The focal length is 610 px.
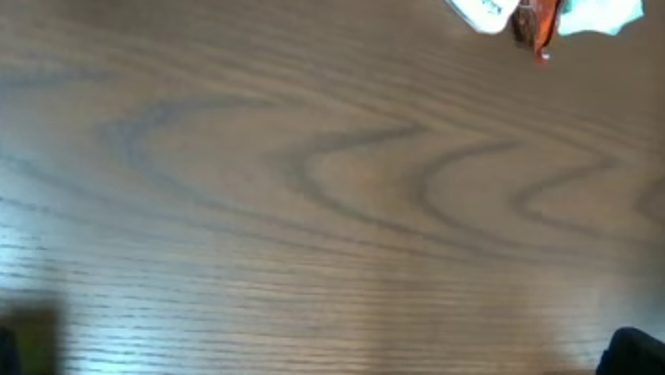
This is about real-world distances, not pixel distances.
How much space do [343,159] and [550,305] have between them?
0.241 meters

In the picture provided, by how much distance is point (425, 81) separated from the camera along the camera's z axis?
0.431 m

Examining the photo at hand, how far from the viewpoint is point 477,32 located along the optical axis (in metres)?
0.445

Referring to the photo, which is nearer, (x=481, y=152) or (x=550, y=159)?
(x=481, y=152)

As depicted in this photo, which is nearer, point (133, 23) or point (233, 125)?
point (133, 23)

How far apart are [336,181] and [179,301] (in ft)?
0.420

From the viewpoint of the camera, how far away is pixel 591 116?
20.12 inches

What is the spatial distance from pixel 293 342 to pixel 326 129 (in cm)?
14.7

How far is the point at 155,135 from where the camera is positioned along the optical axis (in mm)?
355

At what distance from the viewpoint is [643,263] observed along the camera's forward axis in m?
0.572

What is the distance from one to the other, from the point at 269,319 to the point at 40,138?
0.186m

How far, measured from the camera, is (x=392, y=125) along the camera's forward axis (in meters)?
0.426

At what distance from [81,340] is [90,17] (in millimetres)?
188

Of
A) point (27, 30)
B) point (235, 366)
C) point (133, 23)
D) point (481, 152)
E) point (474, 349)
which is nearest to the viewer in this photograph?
point (27, 30)

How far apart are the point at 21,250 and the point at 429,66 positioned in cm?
28.9

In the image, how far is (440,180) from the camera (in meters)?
0.453

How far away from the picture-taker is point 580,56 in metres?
0.495

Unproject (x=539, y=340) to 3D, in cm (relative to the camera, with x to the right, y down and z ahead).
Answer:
(17.5, 12.9, 52.9)

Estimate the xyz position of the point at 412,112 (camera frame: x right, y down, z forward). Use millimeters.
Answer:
(57, -53, 431)

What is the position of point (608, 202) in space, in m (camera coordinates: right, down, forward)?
(0.240, 0.012, 0.538)

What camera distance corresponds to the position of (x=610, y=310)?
22.15 inches

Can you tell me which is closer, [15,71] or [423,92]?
[15,71]

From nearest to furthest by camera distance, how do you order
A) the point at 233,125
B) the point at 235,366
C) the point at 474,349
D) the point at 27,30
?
the point at 27,30
the point at 233,125
the point at 235,366
the point at 474,349
